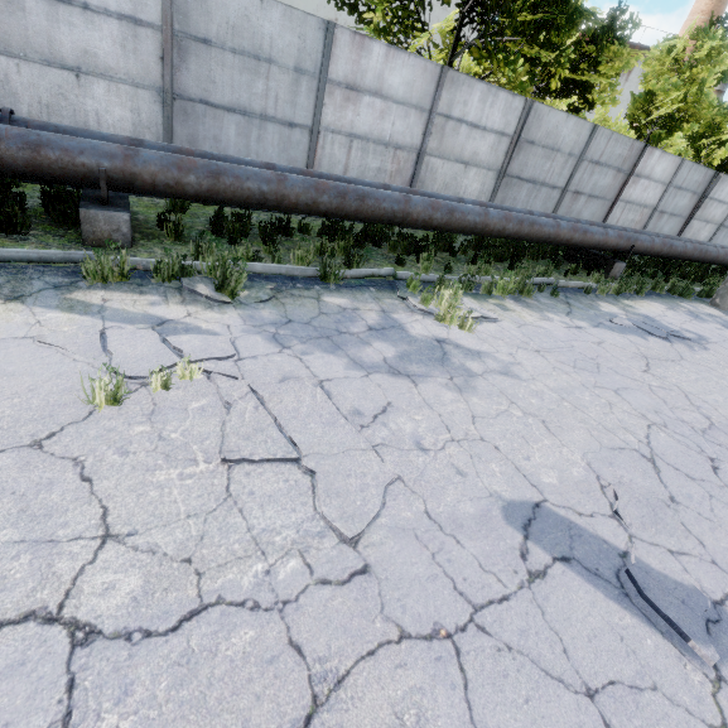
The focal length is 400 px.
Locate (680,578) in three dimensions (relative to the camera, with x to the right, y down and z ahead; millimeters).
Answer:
(2287, 1547, 2968)

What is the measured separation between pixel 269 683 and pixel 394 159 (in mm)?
10366

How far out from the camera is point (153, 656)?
6.15 ft

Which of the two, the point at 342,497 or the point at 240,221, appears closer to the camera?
the point at 342,497

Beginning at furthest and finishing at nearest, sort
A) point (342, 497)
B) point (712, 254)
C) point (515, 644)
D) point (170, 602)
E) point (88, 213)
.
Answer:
point (712, 254), point (88, 213), point (342, 497), point (515, 644), point (170, 602)

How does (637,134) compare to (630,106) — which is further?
(637,134)

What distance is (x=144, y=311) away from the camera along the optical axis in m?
4.36

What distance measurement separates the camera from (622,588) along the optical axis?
2787 millimetres

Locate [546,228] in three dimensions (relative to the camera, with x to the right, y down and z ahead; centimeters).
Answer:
(422, -313, 929)

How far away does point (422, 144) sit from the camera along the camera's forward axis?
9.95m

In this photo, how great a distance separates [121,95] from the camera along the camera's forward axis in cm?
692

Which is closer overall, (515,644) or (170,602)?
(170,602)

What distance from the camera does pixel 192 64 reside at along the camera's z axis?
7137mm

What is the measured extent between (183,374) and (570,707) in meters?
3.41

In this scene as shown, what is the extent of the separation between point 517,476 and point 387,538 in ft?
4.70

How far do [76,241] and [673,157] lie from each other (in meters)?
18.7

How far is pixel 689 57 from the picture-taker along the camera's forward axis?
15903 millimetres

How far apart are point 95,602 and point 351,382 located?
2615 millimetres

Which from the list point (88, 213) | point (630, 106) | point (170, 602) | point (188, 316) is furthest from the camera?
point (630, 106)

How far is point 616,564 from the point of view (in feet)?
9.67

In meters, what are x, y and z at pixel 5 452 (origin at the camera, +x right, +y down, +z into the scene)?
(-2.27, 0.56, 2.56)

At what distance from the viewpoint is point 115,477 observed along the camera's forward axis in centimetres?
259

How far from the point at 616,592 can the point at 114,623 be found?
9.85ft
